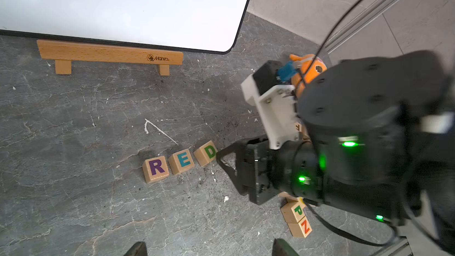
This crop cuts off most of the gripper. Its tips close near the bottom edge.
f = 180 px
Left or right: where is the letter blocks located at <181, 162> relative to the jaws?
Left
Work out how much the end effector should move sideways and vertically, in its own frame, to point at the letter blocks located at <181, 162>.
Left by 0.043 m, then down by 0.059 m
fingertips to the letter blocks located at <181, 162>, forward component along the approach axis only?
0.187 m
